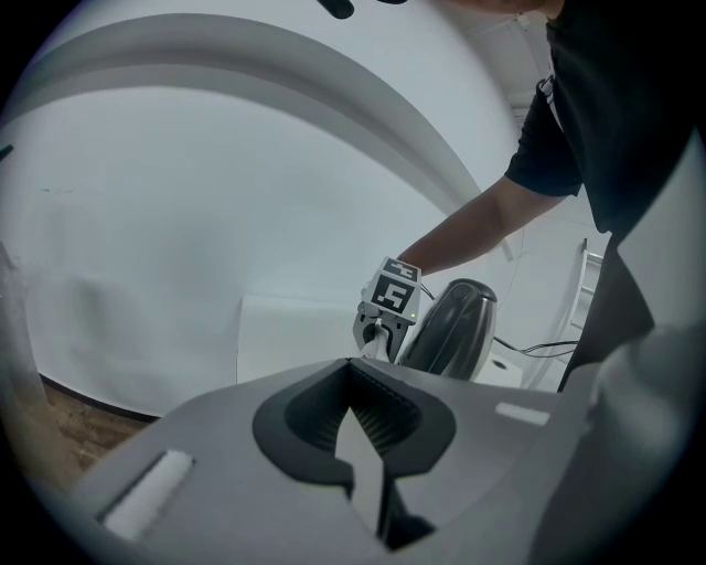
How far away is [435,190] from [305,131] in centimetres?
60.1

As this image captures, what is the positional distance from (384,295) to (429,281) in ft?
2.42

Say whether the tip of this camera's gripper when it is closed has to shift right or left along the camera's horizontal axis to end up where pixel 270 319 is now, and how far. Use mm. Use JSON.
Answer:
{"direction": "left", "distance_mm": 205}

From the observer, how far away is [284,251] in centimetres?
47.6

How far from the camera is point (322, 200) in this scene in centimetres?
47.5

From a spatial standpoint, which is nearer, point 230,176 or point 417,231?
point 230,176

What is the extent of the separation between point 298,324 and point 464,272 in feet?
3.85

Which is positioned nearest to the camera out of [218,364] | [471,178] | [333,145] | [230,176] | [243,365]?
[243,365]

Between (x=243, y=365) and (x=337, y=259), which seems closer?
(x=243, y=365)

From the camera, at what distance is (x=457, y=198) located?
76.9cm

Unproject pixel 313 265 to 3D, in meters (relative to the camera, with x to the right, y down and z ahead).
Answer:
(-0.126, -0.054, 0.537)

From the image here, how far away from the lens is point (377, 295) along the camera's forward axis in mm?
246

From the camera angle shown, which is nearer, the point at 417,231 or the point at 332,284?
the point at 332,284

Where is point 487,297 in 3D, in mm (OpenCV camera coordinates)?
(202, 23, 209)

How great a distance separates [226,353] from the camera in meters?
0.48

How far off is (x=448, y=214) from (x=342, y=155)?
2.056 feet

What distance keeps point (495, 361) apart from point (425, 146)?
835 millimetres

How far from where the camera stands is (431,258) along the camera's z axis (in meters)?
0.30

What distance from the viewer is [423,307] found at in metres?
0.92

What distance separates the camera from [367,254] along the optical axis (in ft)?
2.04

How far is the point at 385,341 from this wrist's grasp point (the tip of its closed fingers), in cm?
20.3

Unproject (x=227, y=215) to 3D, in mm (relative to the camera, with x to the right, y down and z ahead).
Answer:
(-333, -178, 369)

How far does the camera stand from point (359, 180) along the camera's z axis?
503 millimetres

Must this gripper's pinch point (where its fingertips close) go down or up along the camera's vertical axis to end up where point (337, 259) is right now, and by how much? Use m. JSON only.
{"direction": "up", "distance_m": 0.130}

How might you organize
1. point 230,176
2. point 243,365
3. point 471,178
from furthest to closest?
point 471,178 > point 230,176 > point 243,365

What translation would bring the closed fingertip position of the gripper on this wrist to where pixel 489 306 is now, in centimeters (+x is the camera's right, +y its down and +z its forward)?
(19.7, -1.7, 9.7)

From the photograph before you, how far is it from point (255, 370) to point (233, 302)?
32.6 centimetres
